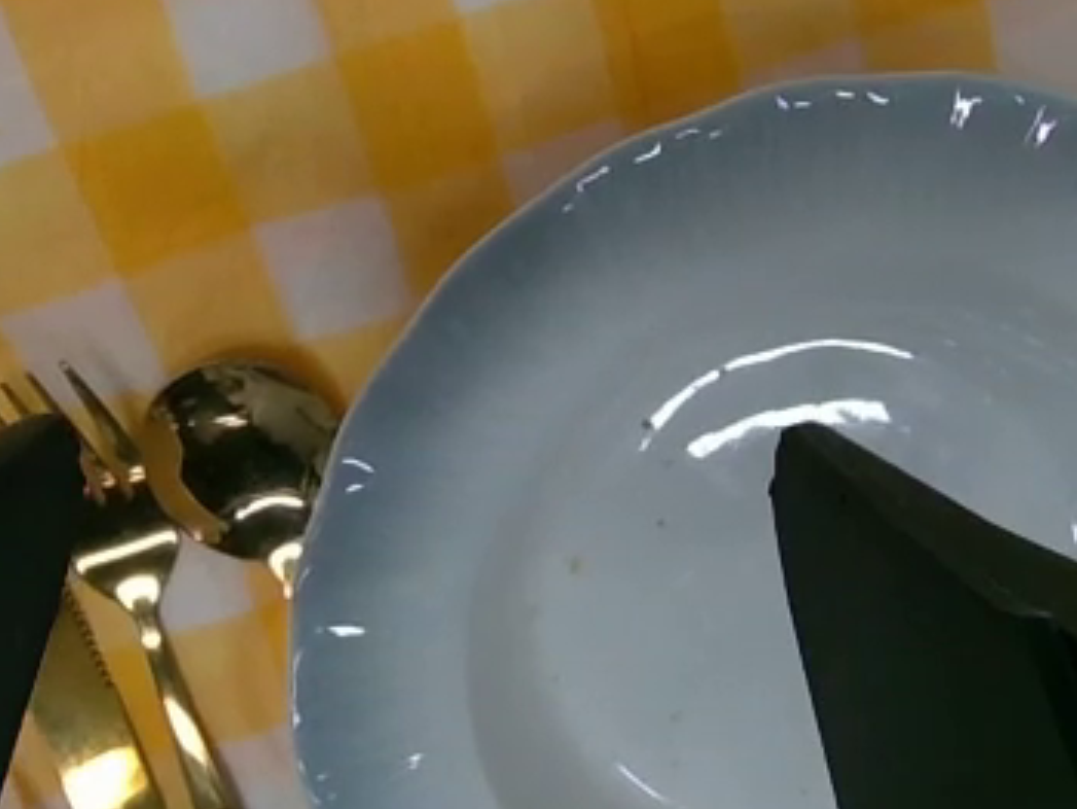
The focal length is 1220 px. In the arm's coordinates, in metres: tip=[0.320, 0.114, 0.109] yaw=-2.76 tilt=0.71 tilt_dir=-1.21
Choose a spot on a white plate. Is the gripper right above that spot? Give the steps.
White plate: at (560, 751)
Where the gripper would land: (429, 359)
Gap right in the picture ~ 0.025 m
Gap up in the picture ~ -0.085 m
Picture right, in the arm's axes = (cos(yaw), sin(yaw)) = (cos(-2.76), sin(-2.76)) = (-0.928, -0.372)
Picture up, in the arm's axes = (-sin(yaw), cos(yaw)) = (0.372, -0.928)
Move = gap right * picture right + gap up * picture up = 0.025 * (-0.928, -0.372) + (-0.085) * (0.372, -0.928) = (-0.055, 0.070) m
New position = tip + move = (0.320, 0.114) + (-0.055, 0.070) = (0.265, 0.184) m
Distance to move = sqrt((-0.055)**2 + 0.070**2) = 0.089 m
Lined up (within 0.02 m)? 0.089 >= 0.02, so no
